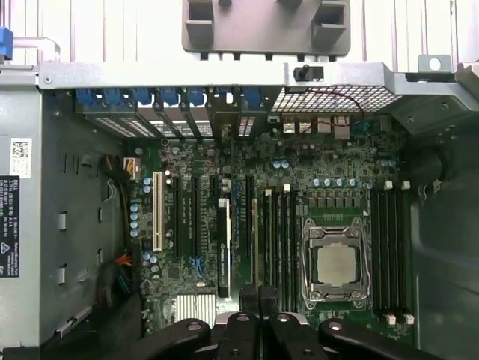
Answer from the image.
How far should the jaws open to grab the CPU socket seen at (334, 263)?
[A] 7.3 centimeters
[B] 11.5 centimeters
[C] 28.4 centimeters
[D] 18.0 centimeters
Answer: [A]
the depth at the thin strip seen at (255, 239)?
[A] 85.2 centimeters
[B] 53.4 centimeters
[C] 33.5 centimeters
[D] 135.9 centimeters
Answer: [C]
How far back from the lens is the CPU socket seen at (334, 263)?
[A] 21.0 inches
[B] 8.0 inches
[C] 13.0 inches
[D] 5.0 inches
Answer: [C]
